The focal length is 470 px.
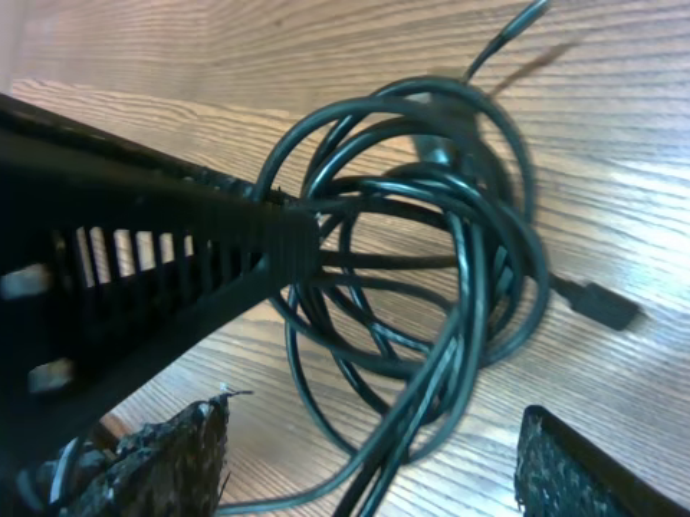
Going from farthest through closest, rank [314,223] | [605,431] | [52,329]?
[605,431] → [314,223] → [52,329]

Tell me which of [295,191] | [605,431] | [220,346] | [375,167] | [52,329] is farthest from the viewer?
[220,346]

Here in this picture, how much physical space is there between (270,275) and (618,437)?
22.8 cm

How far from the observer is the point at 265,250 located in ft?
0.355

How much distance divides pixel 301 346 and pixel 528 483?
298mm

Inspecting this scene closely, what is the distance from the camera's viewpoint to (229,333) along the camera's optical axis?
1.398 feet

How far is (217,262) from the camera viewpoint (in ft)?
0.343

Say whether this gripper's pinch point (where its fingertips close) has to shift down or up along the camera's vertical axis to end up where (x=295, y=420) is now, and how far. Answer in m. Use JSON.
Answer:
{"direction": "down", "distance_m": 0.093}

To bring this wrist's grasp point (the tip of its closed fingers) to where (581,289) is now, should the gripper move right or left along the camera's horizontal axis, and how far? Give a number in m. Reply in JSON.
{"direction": "right", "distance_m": 0.129}

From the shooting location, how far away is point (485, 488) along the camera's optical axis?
280 millimetres

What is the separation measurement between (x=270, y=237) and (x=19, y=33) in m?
0.926

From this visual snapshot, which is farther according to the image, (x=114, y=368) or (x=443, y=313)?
(x=443, y=313)

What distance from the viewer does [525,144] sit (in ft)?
0.929

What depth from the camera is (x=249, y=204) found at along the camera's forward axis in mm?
103

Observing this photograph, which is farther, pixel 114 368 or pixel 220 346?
pixel 220 346

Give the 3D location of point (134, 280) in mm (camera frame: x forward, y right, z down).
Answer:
(97, -42, 4)

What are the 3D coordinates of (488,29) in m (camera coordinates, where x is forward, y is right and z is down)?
(0.305, 0.096, -0.154)

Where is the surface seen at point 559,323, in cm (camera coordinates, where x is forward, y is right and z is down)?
(26.3, 12.5, 3.8)

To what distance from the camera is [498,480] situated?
0.904 feet

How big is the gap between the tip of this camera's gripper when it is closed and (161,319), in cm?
5.0

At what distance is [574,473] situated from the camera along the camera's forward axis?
0.220 ft

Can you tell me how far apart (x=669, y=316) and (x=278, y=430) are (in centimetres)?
29.0

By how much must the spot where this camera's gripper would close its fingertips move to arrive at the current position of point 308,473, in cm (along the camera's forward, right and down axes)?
(26.6, -3.4, 13.1)

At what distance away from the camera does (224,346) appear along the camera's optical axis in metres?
0.428

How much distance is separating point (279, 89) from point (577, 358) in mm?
324

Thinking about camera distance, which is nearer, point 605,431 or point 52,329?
point 52,329

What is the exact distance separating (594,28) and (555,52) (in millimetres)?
24
